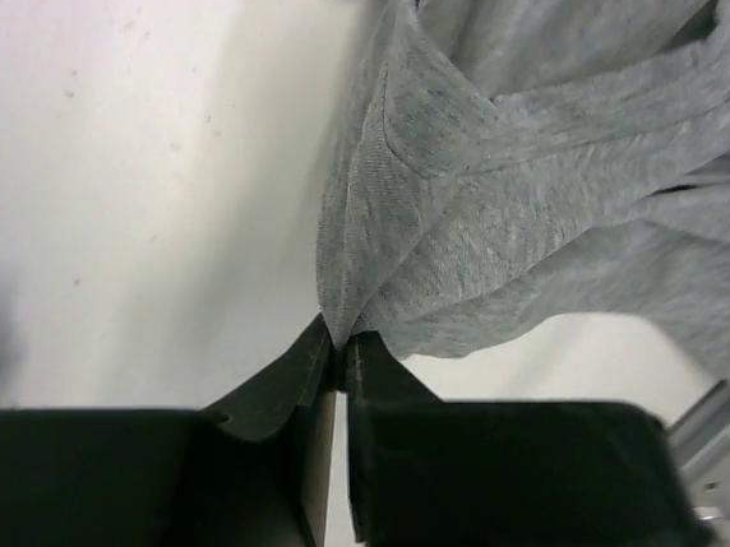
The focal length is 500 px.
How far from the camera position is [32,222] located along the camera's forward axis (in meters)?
0.22

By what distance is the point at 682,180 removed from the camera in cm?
18.5

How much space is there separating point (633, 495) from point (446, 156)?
0.547 ft

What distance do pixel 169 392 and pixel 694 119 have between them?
0.887ft

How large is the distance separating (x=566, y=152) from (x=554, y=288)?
63 mm

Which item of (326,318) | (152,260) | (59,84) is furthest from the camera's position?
(152,260)

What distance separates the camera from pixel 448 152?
7.25 inches

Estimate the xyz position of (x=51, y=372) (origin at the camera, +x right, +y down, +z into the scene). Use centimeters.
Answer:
(-16.8, 5.4, 25.7)

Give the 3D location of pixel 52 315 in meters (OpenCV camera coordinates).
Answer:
(-0.157, 0.021, 0.241)

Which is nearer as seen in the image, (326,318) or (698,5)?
(326,318)

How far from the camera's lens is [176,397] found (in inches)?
10.41

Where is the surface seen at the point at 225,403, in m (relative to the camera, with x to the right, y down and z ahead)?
(-0.023, 0.021, 0.080)

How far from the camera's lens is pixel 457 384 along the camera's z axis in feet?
0.87

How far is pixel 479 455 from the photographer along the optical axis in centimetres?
2.9

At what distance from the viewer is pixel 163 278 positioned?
0.758ft

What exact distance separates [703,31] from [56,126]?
9.97 inches

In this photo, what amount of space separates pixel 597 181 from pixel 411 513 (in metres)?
0.19

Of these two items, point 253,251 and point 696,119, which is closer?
point 696,119

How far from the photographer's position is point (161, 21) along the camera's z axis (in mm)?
179

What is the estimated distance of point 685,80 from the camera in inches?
6.65

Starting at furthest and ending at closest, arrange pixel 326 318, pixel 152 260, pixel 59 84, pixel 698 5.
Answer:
pixel 152 260, pixel 59 84, pixel 698 5, pixel 326 318

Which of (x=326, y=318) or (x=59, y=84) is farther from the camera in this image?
(x=59, y=84)

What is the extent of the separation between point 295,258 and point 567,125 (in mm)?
127
